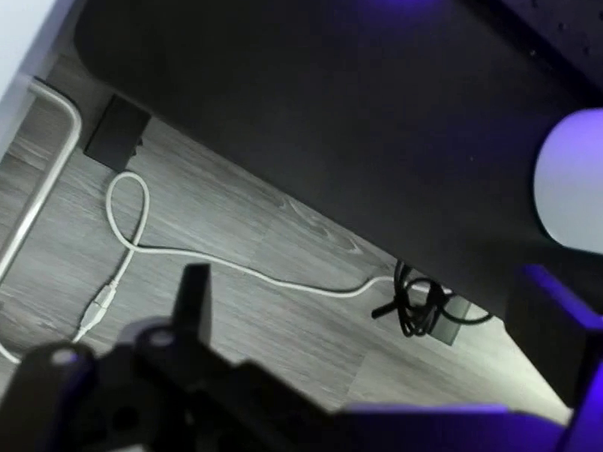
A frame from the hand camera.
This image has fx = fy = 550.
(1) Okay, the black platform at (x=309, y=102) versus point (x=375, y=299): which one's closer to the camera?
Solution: The black platform at (x=309, y=102)
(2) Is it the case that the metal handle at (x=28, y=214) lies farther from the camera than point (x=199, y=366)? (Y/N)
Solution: Y
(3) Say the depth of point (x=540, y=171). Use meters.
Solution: 0.358 meters
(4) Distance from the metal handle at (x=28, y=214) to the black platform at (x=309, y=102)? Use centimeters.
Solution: 15.3 centimeters
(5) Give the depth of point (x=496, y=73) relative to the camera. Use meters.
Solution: 0.341 meters
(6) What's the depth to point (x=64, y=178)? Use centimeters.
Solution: 90.0 centimeters
